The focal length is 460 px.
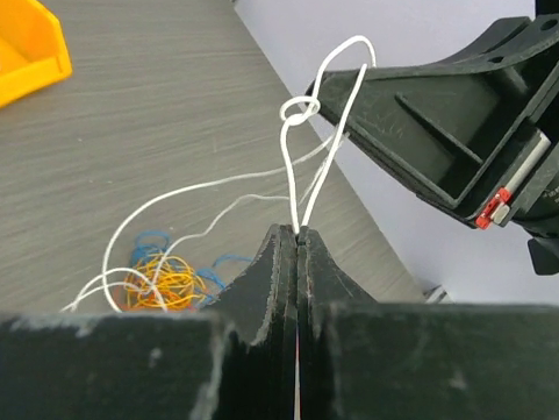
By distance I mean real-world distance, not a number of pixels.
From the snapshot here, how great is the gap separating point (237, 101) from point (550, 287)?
0.59m

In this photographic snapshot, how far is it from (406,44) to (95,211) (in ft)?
1.78

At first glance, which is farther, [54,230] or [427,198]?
[54,230]

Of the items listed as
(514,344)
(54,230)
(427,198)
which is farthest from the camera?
(54,230)

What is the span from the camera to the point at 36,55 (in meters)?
0.55

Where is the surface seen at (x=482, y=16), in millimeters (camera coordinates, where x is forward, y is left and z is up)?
(649, -305, 289)

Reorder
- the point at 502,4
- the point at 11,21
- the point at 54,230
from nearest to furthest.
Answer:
the point at 54,230
the point at 11,21
the point at 502,4

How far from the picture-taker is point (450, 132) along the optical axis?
196 millimetres

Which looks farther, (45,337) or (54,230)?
(54,230)

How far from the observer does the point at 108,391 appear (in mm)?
32

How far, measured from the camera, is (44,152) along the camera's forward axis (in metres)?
0.52

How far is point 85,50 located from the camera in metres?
0.63

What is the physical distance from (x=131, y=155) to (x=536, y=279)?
645 millimetres

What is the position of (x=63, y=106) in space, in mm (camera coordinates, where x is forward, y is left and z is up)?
(566, 265, 127)

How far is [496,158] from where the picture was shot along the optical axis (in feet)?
0.63

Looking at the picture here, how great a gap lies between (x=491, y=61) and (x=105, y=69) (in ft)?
1.87

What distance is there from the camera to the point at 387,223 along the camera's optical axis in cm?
86.6

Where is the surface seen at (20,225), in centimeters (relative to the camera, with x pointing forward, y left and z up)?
(47.3, 26.1, -1.5)

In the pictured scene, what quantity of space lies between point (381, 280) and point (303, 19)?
1.653 ft

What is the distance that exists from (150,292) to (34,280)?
4.35 inches

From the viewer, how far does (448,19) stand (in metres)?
0.68

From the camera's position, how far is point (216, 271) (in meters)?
0.58

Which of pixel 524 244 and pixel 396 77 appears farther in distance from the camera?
pixel 524 244
